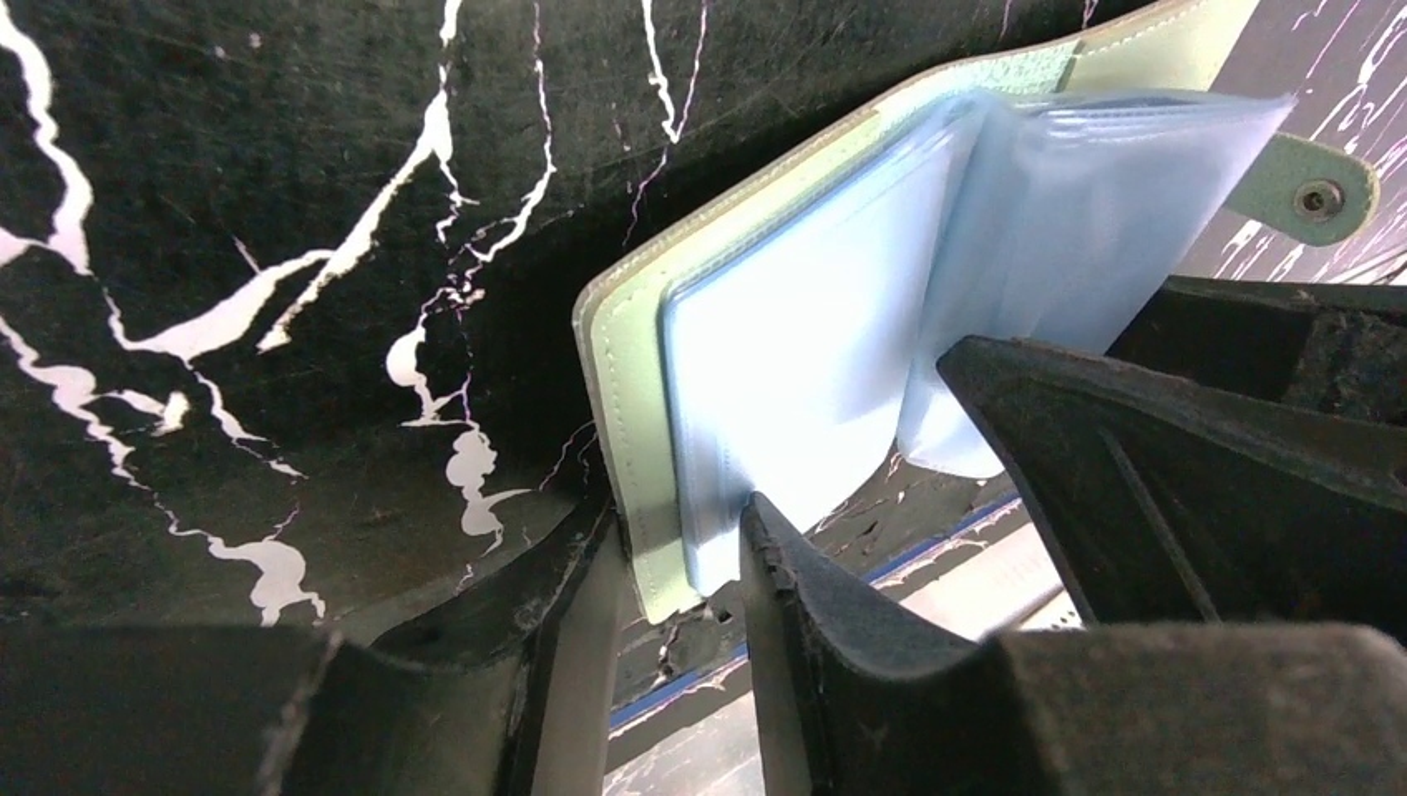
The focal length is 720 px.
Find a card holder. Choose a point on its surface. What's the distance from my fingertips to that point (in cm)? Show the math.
Where the fingertips would meet: pixel (679, 490), depth ≈ 14.9 cm
Card holder: pixel (999, 231), depth ≈ 13.1 cm
Ahead = object depth − fingertip depth = 13.1 − 14.9 = -1.8 cm
Right of the fingertips ≈ 5.9 cm
Down from the fingertips ≈ -5.0 cm
Distance = √(ahead² + right² + down²) = √((-1.8)² + 5.9² + (-5.0)²) = 7.9 cm
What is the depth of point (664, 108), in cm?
9.4
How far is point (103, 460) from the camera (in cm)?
8.3
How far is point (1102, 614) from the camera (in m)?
0.130
